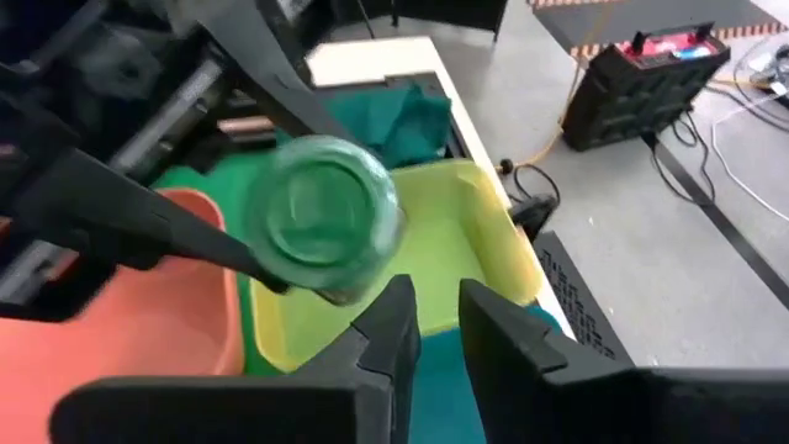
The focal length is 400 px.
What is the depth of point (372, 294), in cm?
31.4
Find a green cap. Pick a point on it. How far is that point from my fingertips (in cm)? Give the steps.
Where the fingertips would meet: pixel (440, 293), depth ≈ 10.9 cm
Green cap: pixel (324, 211), depth ≈ 11.3 cm
Forward = object depth - fingertip depth = 11.3 - 10.9 = 0.4 cm
Right of the fingertips ≈ -3.2 cm
Down from the fingertips ≈ -2.2 cm
Distance = sqrt(forward^2 + right^2 + down^2) = sqrt(0.4^2 + (-3.2)^2 + (-2.2)^2) = 3.9 cm
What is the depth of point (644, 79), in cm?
141.6
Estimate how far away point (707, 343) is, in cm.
124.0
